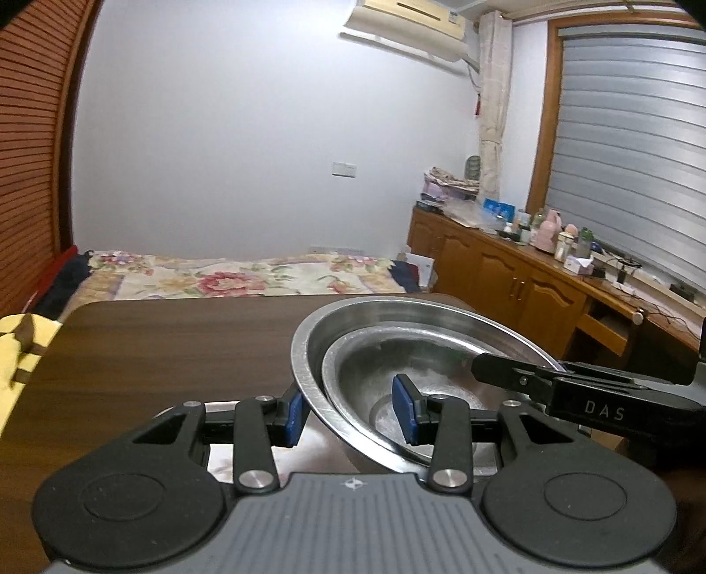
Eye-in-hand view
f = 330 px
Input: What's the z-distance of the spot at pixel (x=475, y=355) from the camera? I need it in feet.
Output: 0.7 feet.
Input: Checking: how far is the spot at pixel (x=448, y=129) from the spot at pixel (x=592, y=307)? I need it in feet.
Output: 5.9 feet.
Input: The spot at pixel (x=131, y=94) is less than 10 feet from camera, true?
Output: Yes.
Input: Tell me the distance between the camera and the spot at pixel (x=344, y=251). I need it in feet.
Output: 8.0 feet.
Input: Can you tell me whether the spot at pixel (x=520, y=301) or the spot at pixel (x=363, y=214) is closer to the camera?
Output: The spot at pixel (x=520, y=301).
